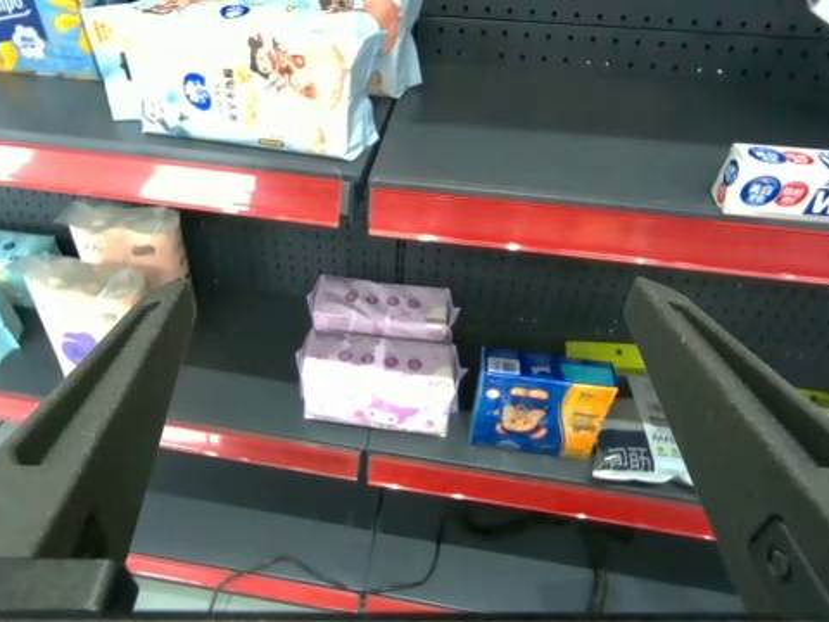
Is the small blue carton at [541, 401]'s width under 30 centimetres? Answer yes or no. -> Yes
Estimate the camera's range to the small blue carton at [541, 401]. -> Approx. 0.692 metres
